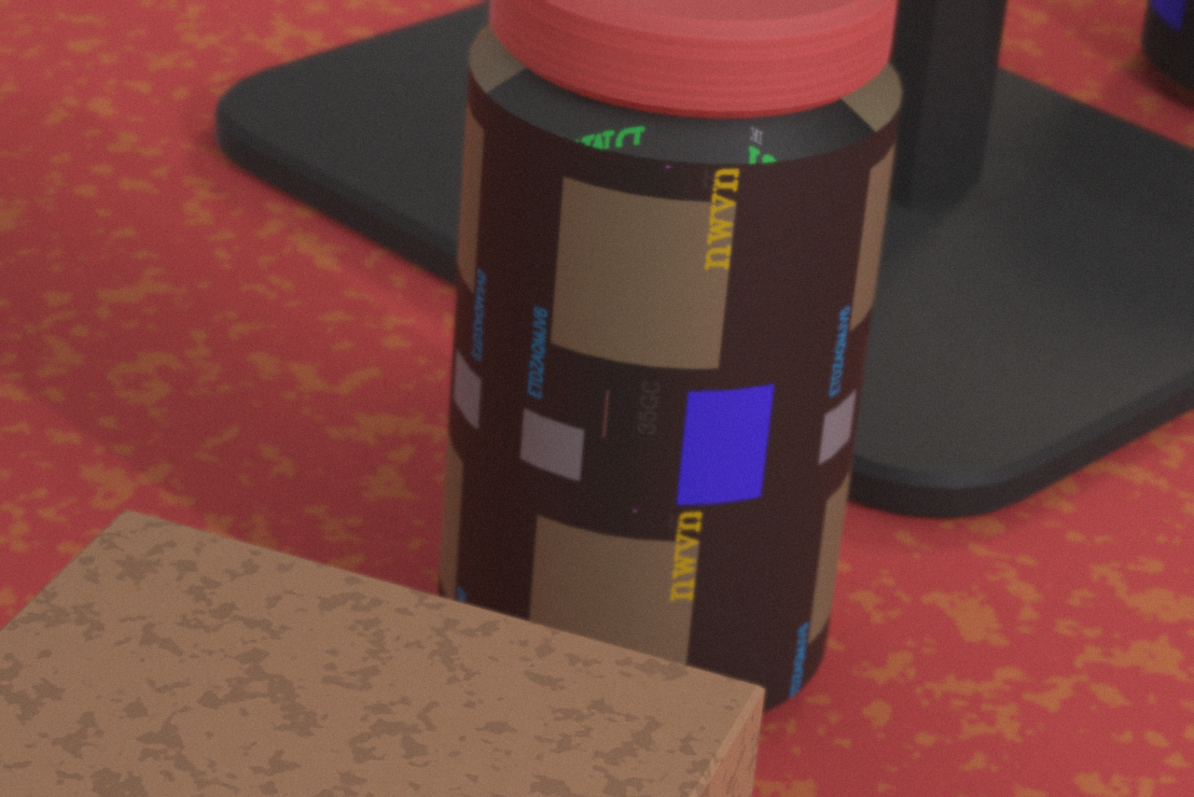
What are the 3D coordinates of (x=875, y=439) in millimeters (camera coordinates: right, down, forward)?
(51, 7, 560)

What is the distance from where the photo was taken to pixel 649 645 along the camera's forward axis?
47.3cm

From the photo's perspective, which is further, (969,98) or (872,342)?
(969,98)

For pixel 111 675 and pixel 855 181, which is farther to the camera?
pixel 855 181

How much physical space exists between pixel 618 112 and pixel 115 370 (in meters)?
0.178

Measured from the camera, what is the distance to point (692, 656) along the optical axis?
1.560ft

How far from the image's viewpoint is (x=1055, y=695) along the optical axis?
51.0 centimetres

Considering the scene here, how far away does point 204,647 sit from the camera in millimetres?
358

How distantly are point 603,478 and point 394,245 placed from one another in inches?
7.08

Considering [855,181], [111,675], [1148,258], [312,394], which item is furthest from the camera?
[1148,258]

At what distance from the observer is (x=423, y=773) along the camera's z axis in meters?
0.340

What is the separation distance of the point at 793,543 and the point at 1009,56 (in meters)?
0.304

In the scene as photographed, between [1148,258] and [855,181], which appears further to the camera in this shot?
[1148,258]

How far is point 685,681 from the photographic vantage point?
35.9cm

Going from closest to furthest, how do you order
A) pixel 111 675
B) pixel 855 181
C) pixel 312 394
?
pixel 111 675 → pixel 855 181 → pixel 312 394

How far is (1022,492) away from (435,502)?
0.108 metres

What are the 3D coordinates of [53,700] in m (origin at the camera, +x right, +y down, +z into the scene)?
(-0.062, 0.034, 0.347)

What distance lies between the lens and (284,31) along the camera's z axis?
0.729 meters

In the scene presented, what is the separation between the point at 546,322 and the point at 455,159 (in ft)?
0.671

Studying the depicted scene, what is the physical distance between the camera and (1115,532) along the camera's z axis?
55.7cm

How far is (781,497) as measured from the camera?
1.533 ft

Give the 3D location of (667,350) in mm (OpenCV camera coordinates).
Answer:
(10, -7, 447)
